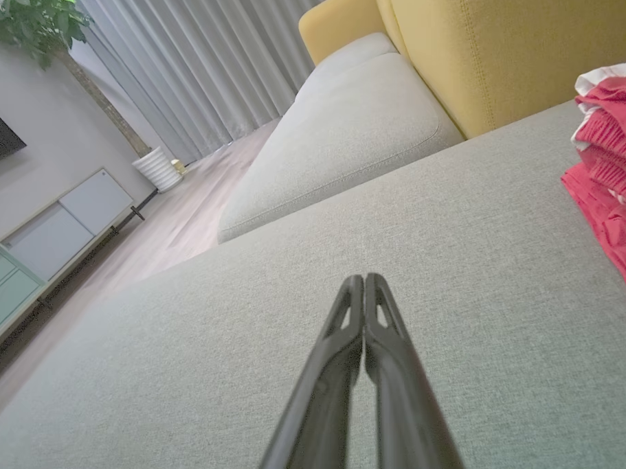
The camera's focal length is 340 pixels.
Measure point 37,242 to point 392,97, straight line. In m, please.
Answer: 2.39 metres or so.
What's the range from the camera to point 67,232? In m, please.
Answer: The depth is 2.45 metres.
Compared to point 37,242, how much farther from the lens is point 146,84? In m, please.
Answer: 1.70 metres more distance.
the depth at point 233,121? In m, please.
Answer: It's roughly 4.05 metres from the lens.
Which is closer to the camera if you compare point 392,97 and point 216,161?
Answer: The nearer one is point 392,97.
